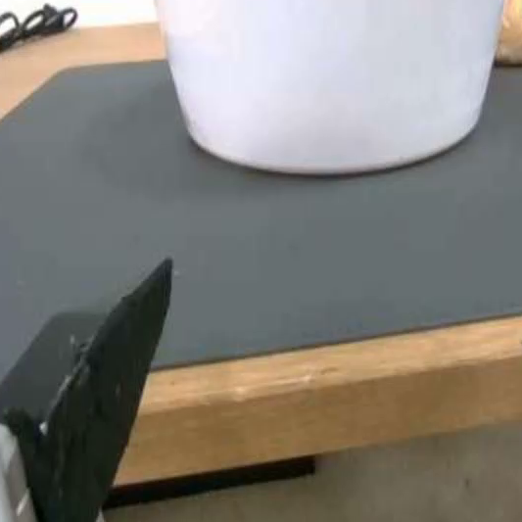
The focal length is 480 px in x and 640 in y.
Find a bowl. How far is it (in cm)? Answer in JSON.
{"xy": [335, 44], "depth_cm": 21.1}
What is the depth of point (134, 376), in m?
0.11
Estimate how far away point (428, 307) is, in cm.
16.9
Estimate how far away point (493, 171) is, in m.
0.25
